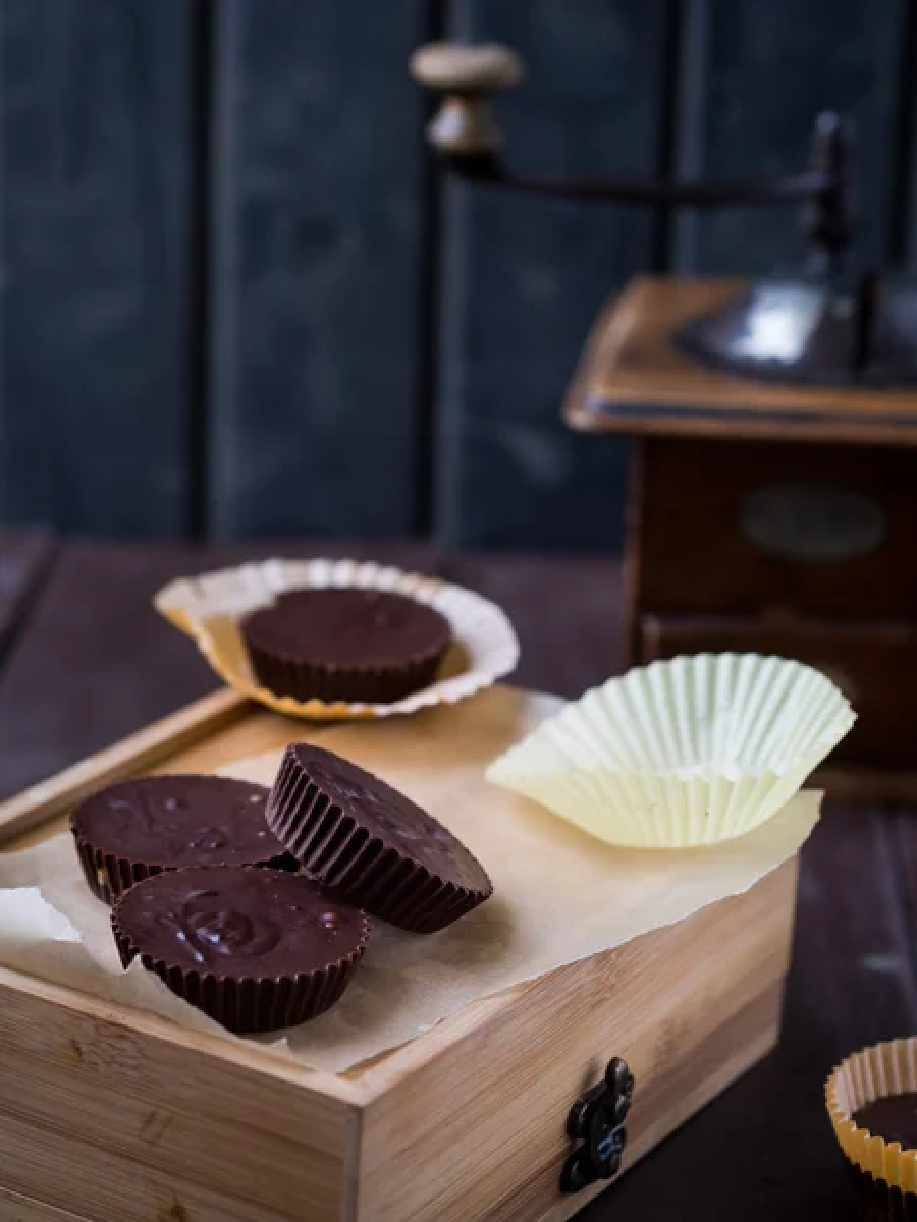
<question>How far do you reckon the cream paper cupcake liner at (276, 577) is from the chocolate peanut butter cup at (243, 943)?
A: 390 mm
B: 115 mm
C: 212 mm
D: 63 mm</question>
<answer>C</answer>
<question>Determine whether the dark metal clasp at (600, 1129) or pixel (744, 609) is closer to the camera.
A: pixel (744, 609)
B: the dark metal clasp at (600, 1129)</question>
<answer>B</answer>
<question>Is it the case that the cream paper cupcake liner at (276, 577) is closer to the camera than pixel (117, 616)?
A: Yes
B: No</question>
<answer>A</answer>
